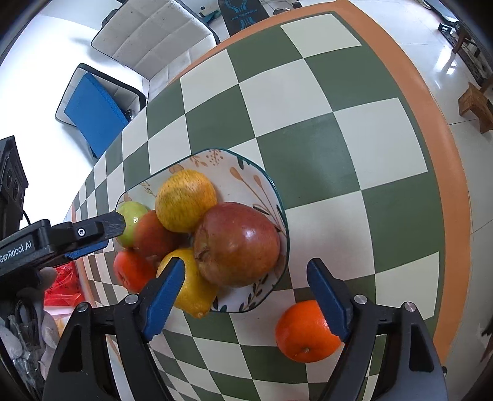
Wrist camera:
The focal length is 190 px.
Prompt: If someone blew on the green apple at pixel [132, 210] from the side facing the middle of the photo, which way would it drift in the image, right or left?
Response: left

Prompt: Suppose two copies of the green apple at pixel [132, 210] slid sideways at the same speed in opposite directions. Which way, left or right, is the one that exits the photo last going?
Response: right

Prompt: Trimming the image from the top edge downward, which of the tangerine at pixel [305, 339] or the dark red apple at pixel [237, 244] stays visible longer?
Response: the tangerine

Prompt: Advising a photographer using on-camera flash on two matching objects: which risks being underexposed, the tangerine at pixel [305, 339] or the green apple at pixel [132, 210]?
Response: the green apple

